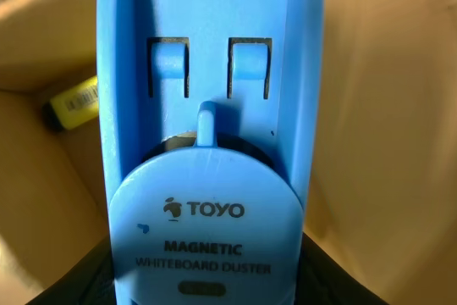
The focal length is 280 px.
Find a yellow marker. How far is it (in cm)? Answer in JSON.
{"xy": [72, 103], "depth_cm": 18.7}
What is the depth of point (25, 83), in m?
0.170
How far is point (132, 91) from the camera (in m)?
0.070
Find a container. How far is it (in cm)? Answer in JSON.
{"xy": [391, 127], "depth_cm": 21.4}
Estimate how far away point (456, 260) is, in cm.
23.4
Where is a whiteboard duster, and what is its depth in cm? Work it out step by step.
Location: (208, 169)
Edge pixels: (102, 152), (311, 152)
Apparent span = 311 − 102 = 209 px
Physical span ≈ 5.0 cm
Depth = focal length × physical span ÷ apparent span = 280 × 5.0 ÷ 209 = 6.7 cm
